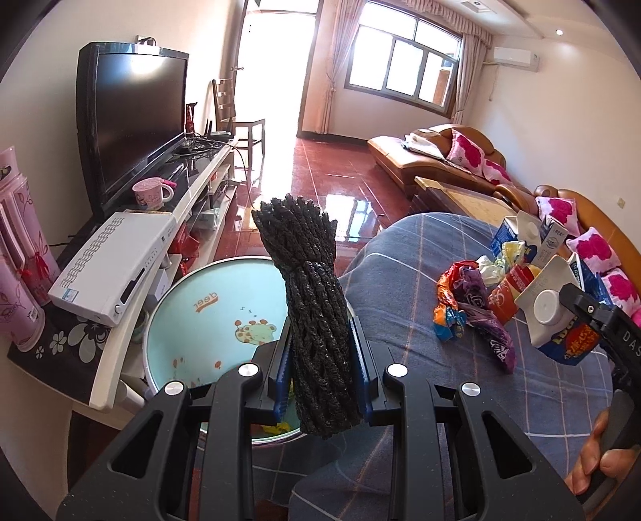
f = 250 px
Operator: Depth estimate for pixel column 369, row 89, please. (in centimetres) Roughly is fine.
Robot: roughly 288 centimetres
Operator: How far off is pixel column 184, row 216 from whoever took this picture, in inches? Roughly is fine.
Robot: roughly 26 inches
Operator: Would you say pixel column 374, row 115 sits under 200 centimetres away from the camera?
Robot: no
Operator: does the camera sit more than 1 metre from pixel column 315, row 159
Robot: yes
